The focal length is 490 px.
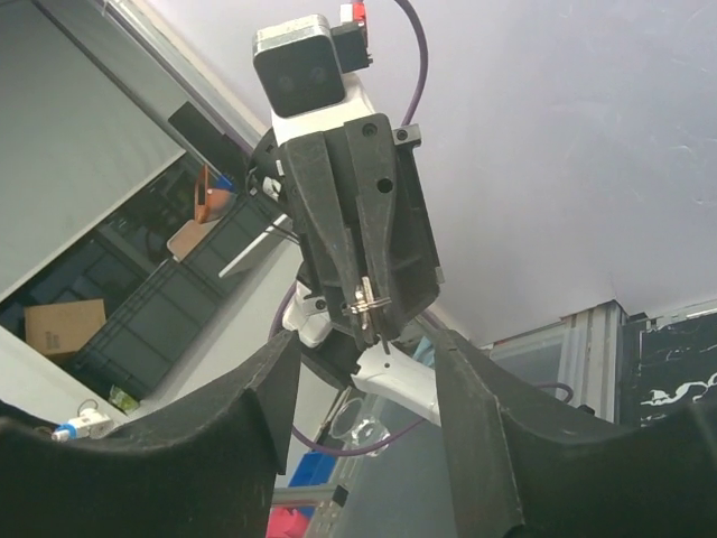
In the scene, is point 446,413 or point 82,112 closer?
point 446,413

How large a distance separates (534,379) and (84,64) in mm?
3016

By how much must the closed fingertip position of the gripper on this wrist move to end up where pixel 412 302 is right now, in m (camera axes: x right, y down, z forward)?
(0.030, -0.003, 0.091)

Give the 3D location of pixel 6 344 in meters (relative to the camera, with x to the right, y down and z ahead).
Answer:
(-1.439, 0.309, 2.011)

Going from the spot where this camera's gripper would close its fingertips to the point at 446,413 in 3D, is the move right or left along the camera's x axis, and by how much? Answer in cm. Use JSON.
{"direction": "right", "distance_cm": 2.5}

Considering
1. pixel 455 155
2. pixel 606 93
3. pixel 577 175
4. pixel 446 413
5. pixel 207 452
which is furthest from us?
pixel 455 155

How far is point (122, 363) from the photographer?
87.18 inches

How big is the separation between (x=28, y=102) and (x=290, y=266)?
1.594 metres

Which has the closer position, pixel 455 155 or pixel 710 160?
pixel 710 160

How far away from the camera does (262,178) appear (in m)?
0.346

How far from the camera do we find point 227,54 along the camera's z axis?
28.74 inches

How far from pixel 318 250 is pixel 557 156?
493 mm

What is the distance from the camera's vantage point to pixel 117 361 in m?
2.207

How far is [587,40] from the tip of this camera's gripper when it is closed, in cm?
53.9

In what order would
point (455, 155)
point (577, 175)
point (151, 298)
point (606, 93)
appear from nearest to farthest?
point (606, 93), point (577, 175), point (455, 155), point (151, 298)

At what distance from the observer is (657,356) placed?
634 millimetres

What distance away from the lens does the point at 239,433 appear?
79mm

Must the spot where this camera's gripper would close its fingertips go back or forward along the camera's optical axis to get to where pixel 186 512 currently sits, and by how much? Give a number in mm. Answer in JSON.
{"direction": "back", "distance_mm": 91}

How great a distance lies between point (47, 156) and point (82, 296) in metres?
0.765

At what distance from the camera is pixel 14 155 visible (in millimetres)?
2448

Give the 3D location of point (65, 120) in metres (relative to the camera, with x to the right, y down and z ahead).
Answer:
(-1.560, -0.792, 2.627)

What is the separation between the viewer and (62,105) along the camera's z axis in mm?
2641

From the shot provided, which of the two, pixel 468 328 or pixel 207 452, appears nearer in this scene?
pixel 207 452

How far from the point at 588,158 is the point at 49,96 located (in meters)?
2.898

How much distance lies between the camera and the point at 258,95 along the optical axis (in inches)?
29.81

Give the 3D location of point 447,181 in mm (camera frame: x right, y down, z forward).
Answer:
(134, -132, 726)

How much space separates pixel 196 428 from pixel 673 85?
0.634 meters
